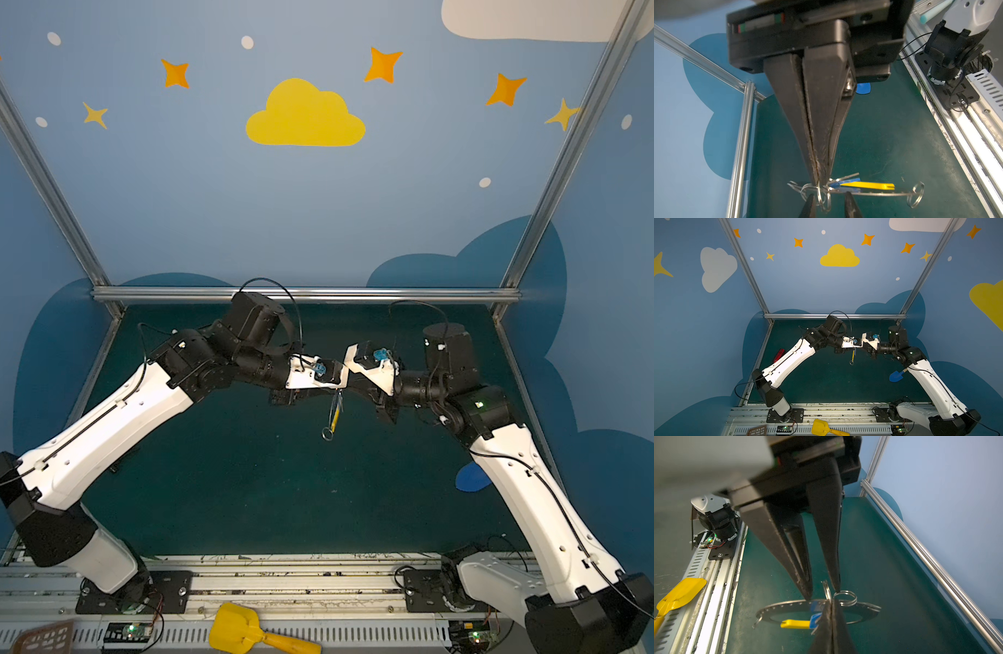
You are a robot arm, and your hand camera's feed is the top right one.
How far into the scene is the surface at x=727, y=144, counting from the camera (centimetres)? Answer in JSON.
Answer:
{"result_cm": 51.9}
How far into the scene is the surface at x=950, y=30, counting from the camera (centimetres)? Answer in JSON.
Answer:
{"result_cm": 28.6}
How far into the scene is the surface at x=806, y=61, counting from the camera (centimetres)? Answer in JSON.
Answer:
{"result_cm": 6.6}
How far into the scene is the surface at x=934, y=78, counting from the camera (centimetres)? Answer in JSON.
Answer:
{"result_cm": 37.7}
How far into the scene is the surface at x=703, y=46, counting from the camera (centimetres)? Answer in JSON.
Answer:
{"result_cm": 51.8}
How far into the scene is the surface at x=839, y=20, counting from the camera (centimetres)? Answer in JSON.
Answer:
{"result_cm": 6.4}
